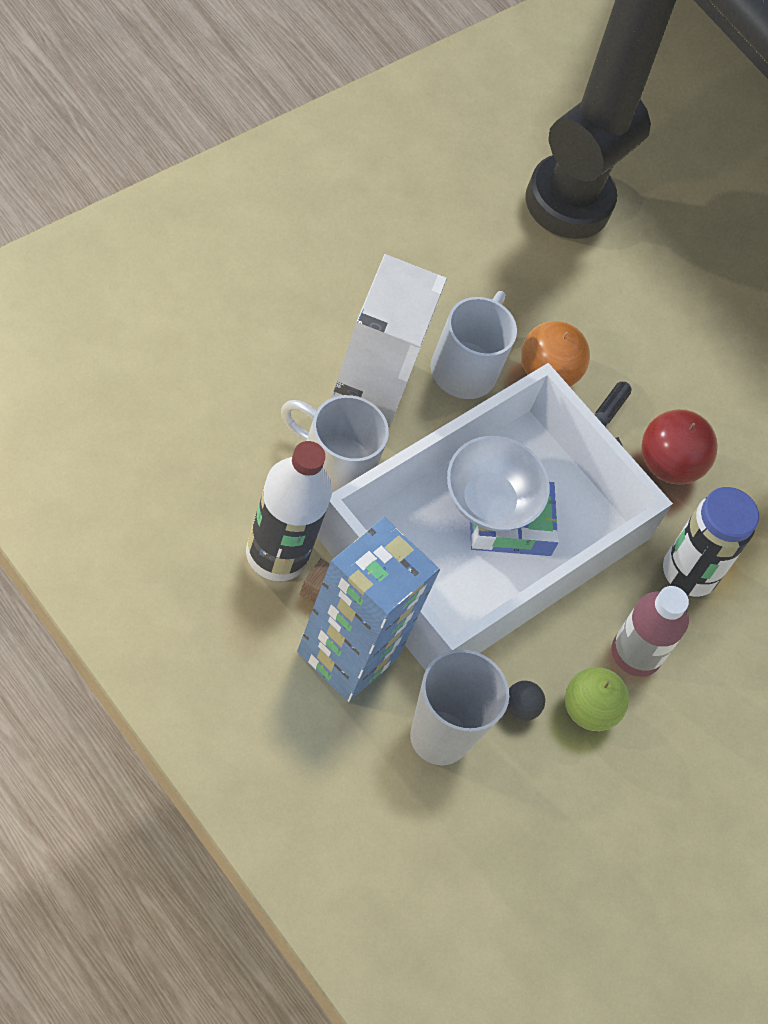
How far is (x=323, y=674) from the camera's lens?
209.1cm

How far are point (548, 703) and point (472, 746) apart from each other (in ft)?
0.39

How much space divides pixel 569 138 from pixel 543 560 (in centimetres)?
46.6

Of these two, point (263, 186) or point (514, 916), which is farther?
point (263, 186)

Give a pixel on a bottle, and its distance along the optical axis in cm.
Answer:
(290, 514), 202.2 cm

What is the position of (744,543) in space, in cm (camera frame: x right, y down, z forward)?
(35.9, 3.1, 213.2)

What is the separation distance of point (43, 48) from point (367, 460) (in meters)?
1.61

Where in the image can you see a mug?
(473, 346)

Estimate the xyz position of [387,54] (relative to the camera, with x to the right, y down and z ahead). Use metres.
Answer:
(0.006, -0.775, 3.628)

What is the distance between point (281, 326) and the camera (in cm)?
228.9

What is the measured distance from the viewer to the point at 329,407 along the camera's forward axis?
217.3cm

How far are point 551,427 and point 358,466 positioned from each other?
0.25 meters

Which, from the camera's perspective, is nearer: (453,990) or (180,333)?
(453,990)

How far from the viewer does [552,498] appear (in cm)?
221.1

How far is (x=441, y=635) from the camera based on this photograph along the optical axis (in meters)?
2.06

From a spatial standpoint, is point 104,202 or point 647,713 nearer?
point 647,713

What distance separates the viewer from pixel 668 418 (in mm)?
2247

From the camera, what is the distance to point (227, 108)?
3.50 meters

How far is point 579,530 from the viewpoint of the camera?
223.4 centimetres
